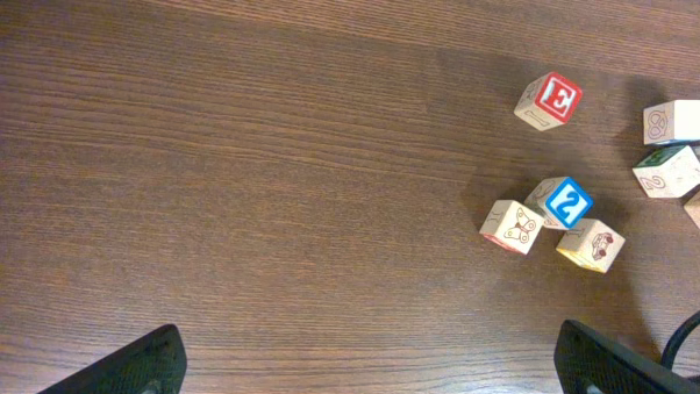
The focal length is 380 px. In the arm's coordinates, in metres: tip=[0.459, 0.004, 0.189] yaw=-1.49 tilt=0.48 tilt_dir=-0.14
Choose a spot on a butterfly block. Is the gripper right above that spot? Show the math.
Butterfly block: pixel (513, 224)
Going straight down, the gripper lands at: (341, 257)
Offset right in the image ~ 0.125 m
Offset up in the image ~ 0.027 m
Image right, in the arm's axes = (cos(yaw), sin(yaw)) = (cos(-1.49), sin(-1.49)) = (0.081, -0.997)
Image up, in the arm's axes = (-sin(yaw), cos(yaw)) = (0.997, 0.081)
Move = offset right * image right + offset up * image up = 0.125 * (0.081, -0.997) + 0.027 * (0.997, 0.081) = (0.037, -0.122) m
New position = tip + move = (0.459, 0.004) + (0.037, -0.122) = (0.496, -0.118) m
Distance to move = sqrt(0.037**2 + (-0.122)**2) = 0.127 m
Lined up (within 0.02 m)? 0.127 >= 0.02, so no
